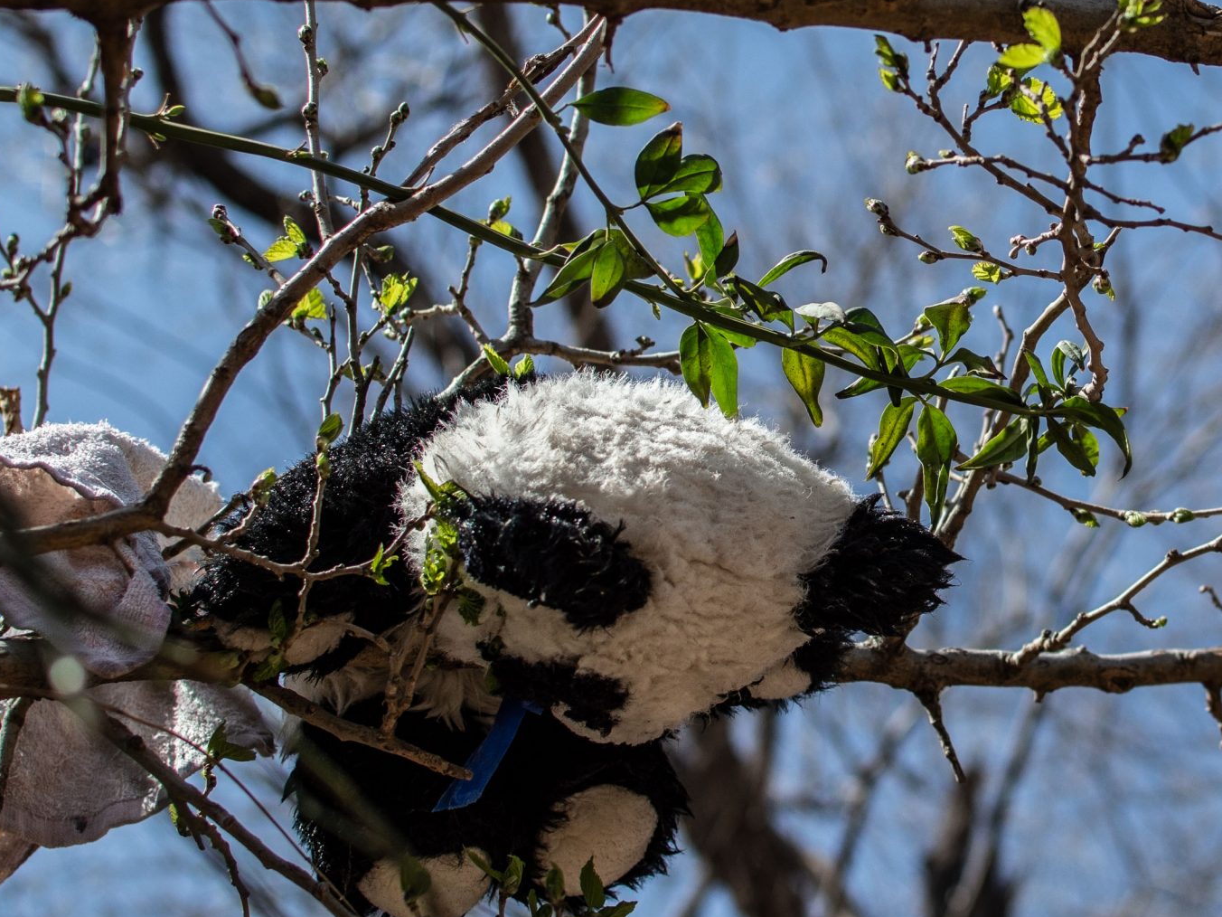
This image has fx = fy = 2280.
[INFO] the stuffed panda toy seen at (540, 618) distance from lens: 699 mm
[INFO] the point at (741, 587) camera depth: 715 mm
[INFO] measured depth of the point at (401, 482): 714 mm
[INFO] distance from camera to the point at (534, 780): 737 mm
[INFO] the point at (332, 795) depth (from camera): 738 mm
